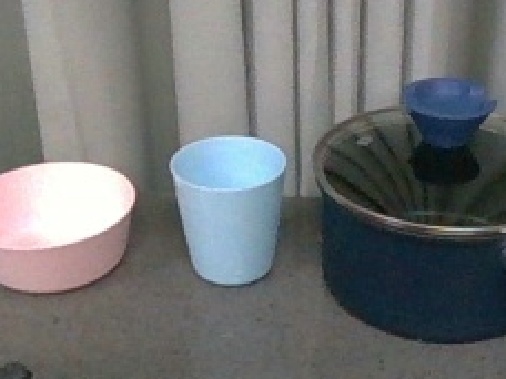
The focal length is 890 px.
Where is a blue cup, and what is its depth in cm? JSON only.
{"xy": [234, 200], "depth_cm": 57.0}
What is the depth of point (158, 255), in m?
0.65
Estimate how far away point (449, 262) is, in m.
0.52
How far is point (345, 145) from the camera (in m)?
0.62
